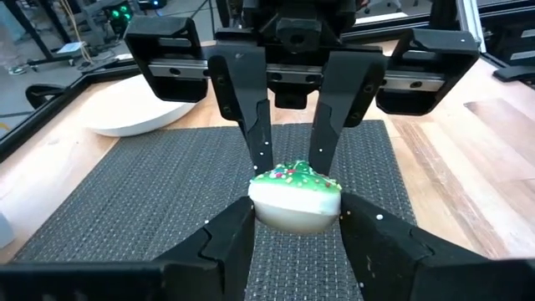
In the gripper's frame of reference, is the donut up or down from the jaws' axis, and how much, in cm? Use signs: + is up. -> +0.8
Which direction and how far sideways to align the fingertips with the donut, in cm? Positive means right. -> -0.1
